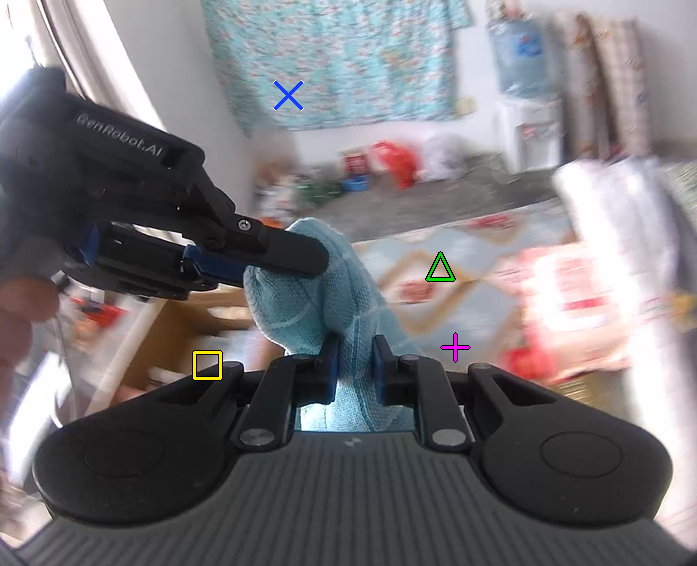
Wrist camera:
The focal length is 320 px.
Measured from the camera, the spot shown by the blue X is 156.8 centimetres away.
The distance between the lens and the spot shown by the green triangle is 49.4 centimetres.
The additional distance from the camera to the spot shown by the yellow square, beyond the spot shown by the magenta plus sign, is 6.4 centimetres.
